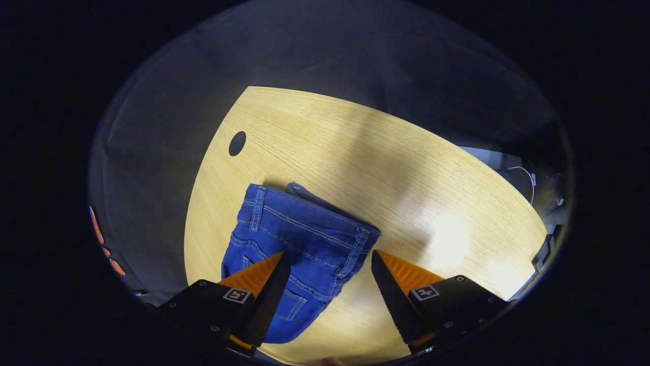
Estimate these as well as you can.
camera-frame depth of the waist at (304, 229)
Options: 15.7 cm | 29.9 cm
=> 15.7 cm
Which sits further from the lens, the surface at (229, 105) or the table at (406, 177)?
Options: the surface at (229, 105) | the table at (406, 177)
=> the surface at (229, 105)
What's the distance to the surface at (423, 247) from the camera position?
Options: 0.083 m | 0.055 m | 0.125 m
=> 0.125 m
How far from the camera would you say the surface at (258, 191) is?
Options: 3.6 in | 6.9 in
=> 6.9 in
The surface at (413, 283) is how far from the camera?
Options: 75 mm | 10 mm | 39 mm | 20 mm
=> 75 mm
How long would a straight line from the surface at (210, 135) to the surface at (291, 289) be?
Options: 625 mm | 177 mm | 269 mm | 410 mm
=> 410 mm
